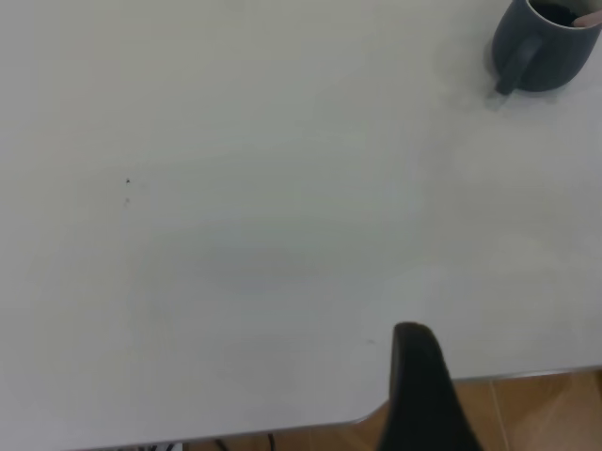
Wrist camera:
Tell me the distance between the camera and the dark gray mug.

That's 52.5 cm.

